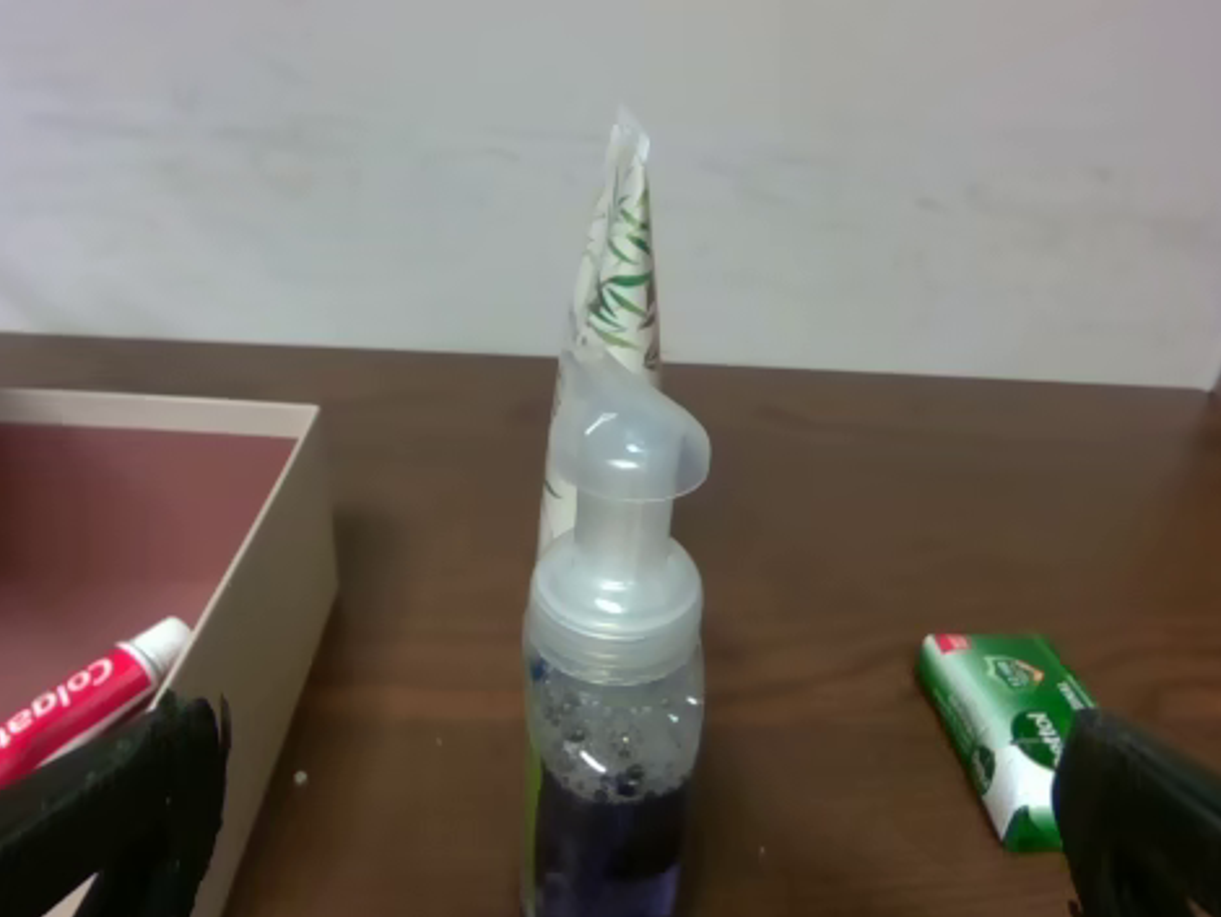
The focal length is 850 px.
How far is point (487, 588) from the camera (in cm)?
38.7
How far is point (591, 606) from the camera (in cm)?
18.6
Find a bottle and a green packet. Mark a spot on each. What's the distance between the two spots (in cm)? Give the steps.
Bottle: pixel (611, 622), depth ≈ 18.4 cm
Green packet: pixel (1004, 692), depth ≈ 31.6 cm
Difference across the image ≈ 15.3 cm
Depth difference = 31.6 - 18.4 = 13.2 cm
Straight-line distance = √(difference across the image² + depth difference²) = √(15.3² + 13.2²) = 20.2 cm
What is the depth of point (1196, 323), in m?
0.635
